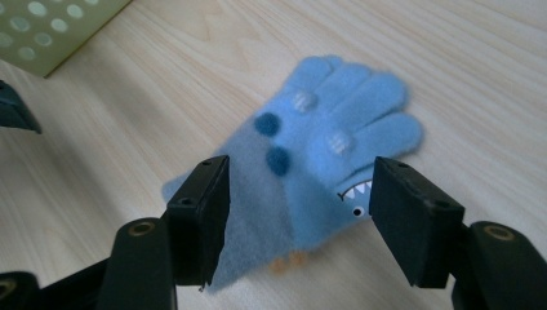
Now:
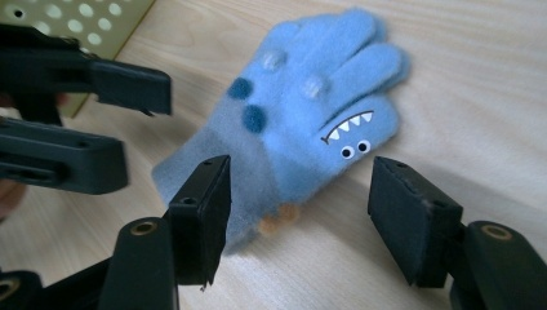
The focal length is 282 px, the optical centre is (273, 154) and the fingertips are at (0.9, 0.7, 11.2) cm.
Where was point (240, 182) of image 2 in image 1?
[256, 220]
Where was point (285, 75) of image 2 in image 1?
[314, 121]
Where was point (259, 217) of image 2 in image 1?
[271, 260]
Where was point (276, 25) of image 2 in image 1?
[308, 58]
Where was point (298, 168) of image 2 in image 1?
[313, 217]
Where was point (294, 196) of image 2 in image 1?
[306, 245]
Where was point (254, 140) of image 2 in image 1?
[275, 181]
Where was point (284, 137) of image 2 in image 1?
[304, 184]
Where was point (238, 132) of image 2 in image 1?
[257, 166]
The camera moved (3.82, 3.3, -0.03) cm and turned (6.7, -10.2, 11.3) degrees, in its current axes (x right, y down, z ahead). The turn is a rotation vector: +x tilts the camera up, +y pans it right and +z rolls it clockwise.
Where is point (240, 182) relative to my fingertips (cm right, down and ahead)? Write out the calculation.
Same point in image 1: (256, 220)
Lens distortion: small
With the camera's turn undone = (256, 220) rotated by (-6.7, 10.2, -11.3) degrees = (324, 254)
Disparity in x = 324 - 240 = 84 px
Pixels from centre = 324 - 273 = 51 px
Depth = (focal length * move right - pixels from centre * move ahead) / disparity = (282 * 3.82 - 51 * (-0.03)) / 84 = (1077.24 - (-1.53)) / 84 = 1078.77 / 84 = 12.8 cm
Right of the camera = (x - centre x) * depth / focal length = (240 - 273) * 12.8 / 282 = -1.5 cm
Down from the camera = (y - centre y) * depth / focal length = (182 - 154) * 12.8 / 282 = 1.3 cm
Offset = (right, down, depth) - fingertips = (-1.5, 1.3, 12.8) - (0.9, 0.7, 11.2) = (-2.4, 0.6, 1.6) cm
Between the fingers? maybe
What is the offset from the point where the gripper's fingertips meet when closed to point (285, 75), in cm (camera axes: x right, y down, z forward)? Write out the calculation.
Same point in image 1: (314, 121)
Lens distortion: small
With the camera's turn undone = (314, 121) rotated by (-6.7, 10.2, -11.3) degrees = (362, 141)
Disparity in x = 362 - 285 = 77 px
Pixels from centre = 362 - 273 = 89 px
Depth = (focal length * move right - pixels from centre * move ahead) / disparity = (282 * 3.82 - 89 * (-0.03)) / 77 = (1077.24 - (-2.67)) / 77 = 1079.91 / 77 = 14.0 cm
Right of the camera = (x - centre x) * depth / focal length = (285 - 273) * 14.0 / 282 = 0.6 cm
Down from the camera = (y - centre y) * depth / focal length = (75 - 154) * 14.0 / 282 = -3.9 cm
Offset = (right, down, depth) - fingertips = (0.6, -3.9, 14.0) - (0.9, 0.7, 11.2) = (-0.3, -4.6, 2.8) cm
Between the fingers? no
